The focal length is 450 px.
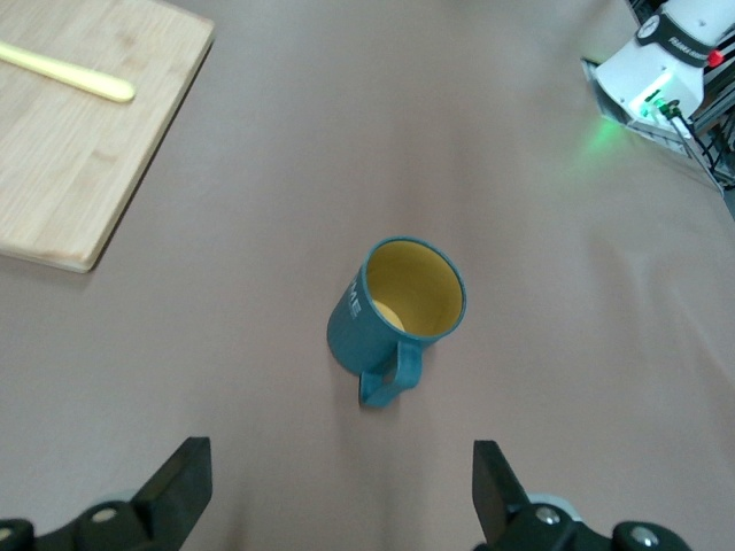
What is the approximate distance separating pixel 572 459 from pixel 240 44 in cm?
56.0

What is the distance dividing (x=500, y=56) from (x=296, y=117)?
0.454 m

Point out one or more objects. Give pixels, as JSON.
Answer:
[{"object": "cup", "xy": [396, 313]}]

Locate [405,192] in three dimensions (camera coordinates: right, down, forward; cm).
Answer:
(3.9, -9.8, 49.3)

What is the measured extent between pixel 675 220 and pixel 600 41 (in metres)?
0.531

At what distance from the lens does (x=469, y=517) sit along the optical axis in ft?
1.101

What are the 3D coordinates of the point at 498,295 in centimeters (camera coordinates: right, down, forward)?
(13.4, 1.6, 46.6)

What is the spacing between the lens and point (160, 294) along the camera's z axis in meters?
0.332

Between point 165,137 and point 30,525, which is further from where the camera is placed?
point 165,137

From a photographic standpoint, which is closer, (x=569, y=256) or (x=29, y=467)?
(x=29, y=467)

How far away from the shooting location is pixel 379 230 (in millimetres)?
449

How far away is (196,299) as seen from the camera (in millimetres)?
341

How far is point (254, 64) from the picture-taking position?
50.4 cm

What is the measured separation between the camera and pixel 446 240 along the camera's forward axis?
0.478 m

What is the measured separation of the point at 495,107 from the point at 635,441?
48.2 cm

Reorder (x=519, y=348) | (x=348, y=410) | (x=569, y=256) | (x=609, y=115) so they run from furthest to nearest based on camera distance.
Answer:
(x=609, y=115) > (x=569, y=256) > (x=519, y=348) > (x=348, y=410)

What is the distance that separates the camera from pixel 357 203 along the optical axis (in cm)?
45.6

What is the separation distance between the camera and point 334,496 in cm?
30.7
